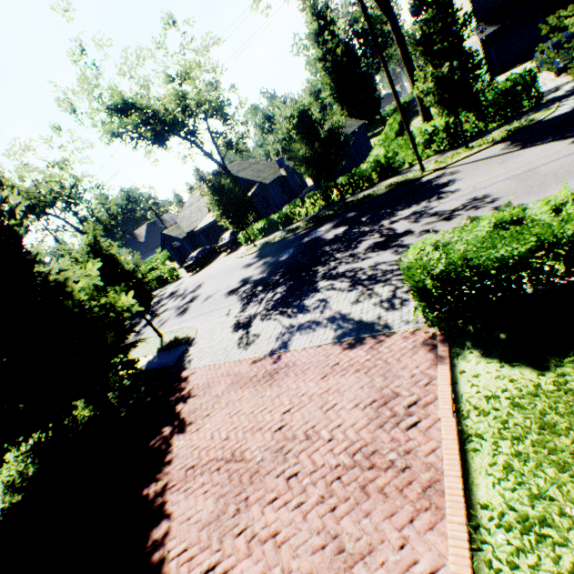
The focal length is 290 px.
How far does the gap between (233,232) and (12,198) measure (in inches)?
808

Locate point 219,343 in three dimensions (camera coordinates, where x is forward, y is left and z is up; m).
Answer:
(11.28, 2.62, -2.18)

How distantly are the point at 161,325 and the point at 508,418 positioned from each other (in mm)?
18696

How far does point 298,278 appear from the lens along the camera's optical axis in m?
12.7

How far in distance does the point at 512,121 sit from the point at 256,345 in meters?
17.6

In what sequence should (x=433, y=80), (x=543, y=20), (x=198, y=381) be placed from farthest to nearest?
(x=543, y=20) > (x=433, y=80) > (x=198, y=381)

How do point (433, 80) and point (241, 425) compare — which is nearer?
point (241, 425)

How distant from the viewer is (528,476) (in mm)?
3161

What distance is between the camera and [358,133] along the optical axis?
32.5m

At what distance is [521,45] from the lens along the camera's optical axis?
80.0 ft

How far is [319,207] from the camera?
2239cm

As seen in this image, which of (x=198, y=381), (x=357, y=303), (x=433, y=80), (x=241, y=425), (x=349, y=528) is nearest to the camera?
(x=349, y=528)

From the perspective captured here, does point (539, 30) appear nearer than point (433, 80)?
No

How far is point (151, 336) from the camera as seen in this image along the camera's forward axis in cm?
1744

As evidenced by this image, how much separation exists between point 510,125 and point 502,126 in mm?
704

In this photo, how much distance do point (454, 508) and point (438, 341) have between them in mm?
3036

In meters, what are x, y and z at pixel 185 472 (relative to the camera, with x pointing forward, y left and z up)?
(5.81, 2.04, -3.71)

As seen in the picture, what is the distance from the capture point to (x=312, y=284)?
11409 millimetres

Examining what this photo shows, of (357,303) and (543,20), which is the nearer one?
(357,303)

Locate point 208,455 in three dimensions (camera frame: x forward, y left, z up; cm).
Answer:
(593, 160, -344)

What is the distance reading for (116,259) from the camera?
14.4m

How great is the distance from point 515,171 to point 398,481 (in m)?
11.5

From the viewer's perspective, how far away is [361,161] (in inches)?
1178
